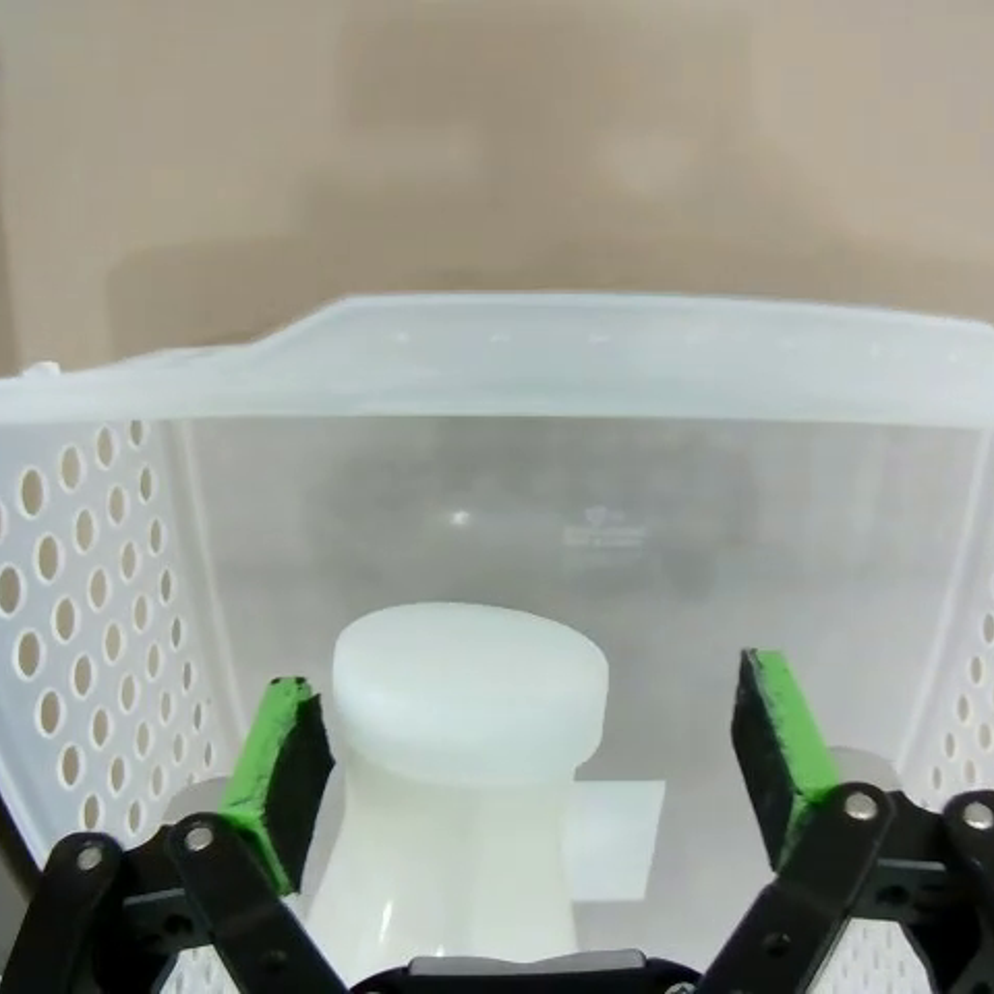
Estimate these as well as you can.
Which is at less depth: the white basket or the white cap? the white cap
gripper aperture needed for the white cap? 2.1 in
